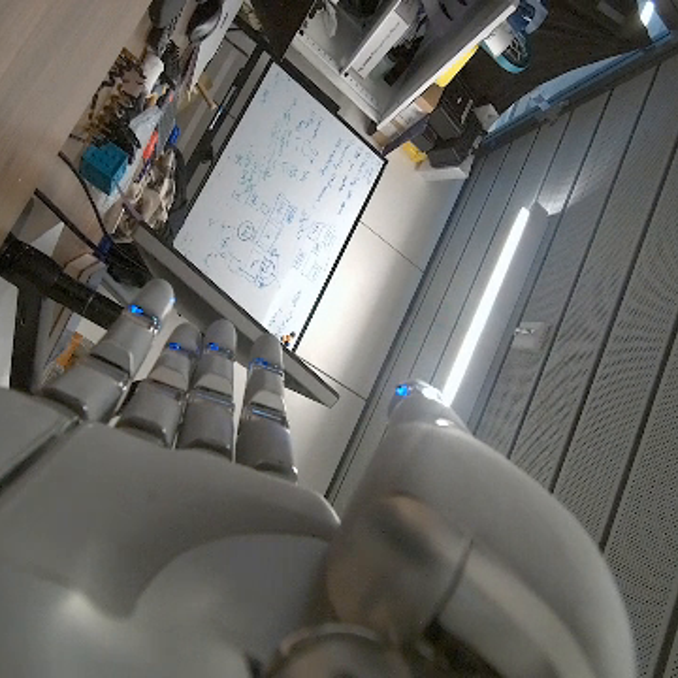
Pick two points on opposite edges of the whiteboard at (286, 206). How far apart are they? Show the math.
True size ≈ 77.9 cm
Endpoints: (215, 168), (348, 239)
Apparent size = √((348 - 215)² + (239 - 168)²) = 151 px
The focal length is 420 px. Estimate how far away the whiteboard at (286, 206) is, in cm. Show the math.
Depth = focal length · true size / apparent size = 420 · 77.9 / 151 = 216.7 cm
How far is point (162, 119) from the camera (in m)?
1.000
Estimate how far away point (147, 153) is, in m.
0.904
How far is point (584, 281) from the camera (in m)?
1.745
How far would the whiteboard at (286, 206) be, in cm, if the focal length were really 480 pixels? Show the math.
Depth = focal length · true size / apparent size = 480 · 77.9 / 151 = 247.6 cm
